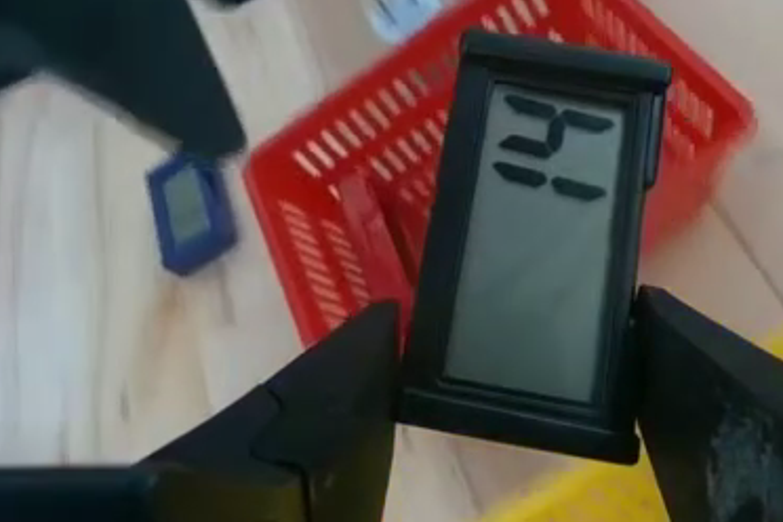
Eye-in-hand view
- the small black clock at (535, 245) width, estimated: 3 centimeters
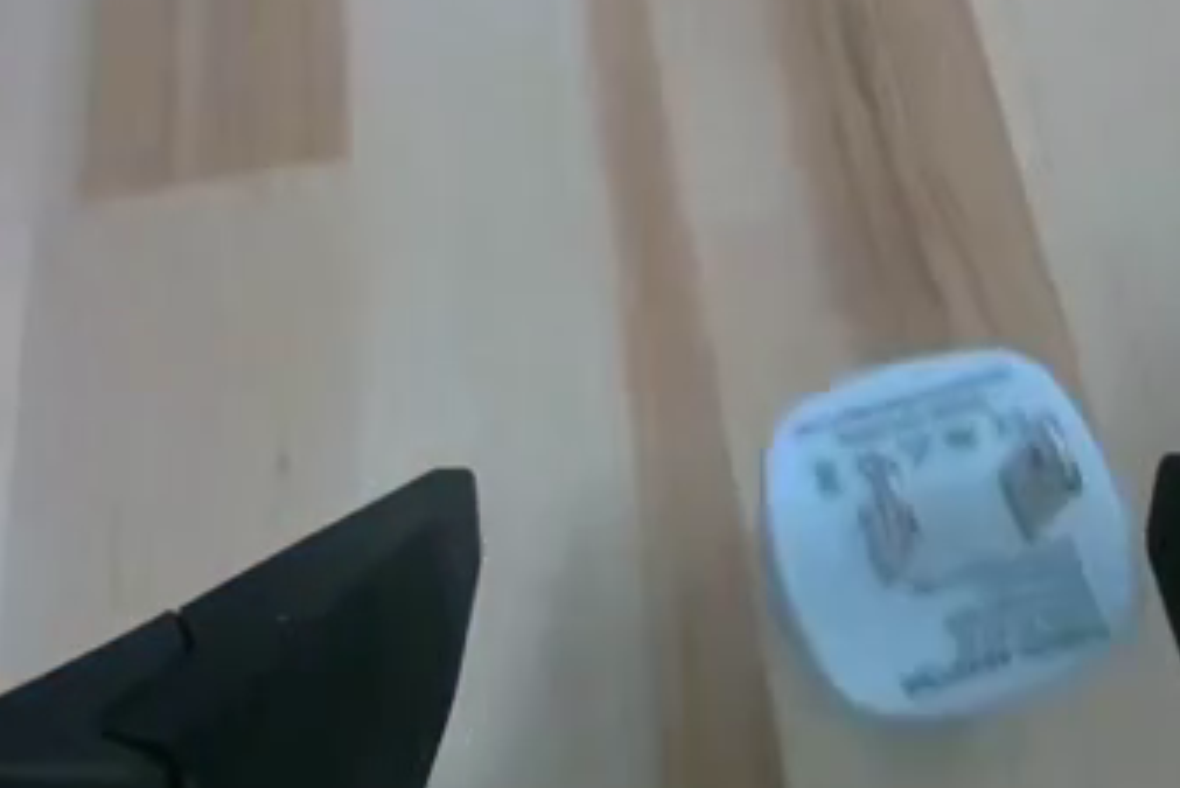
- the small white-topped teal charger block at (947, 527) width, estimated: 3 centimeters
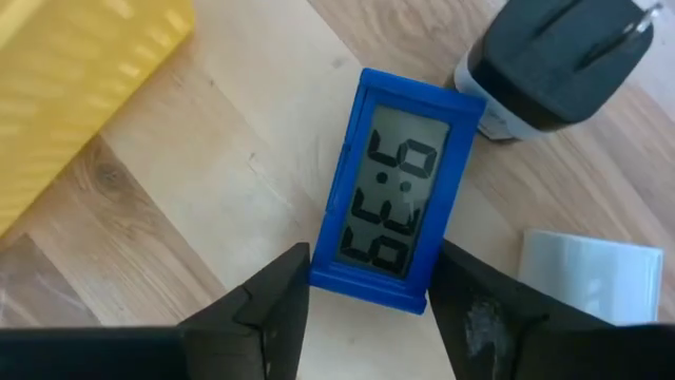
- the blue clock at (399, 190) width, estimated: 3 centimeters
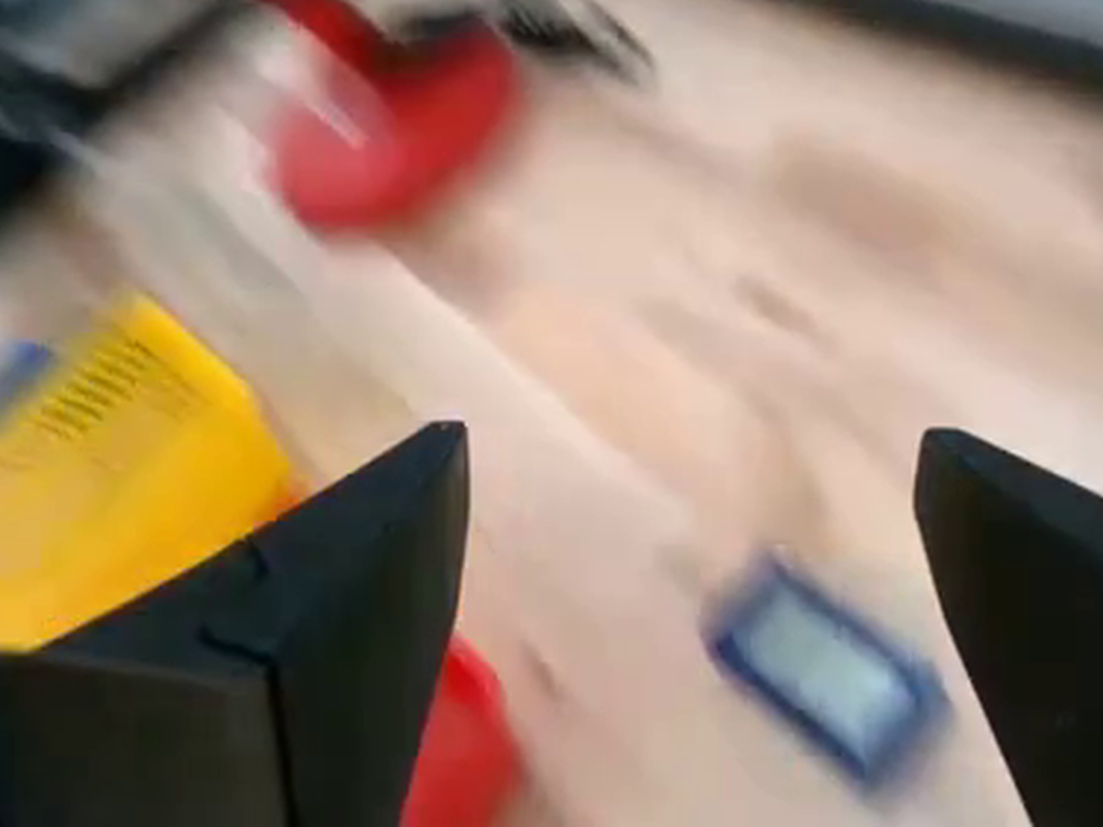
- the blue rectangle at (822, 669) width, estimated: 4 centimeters
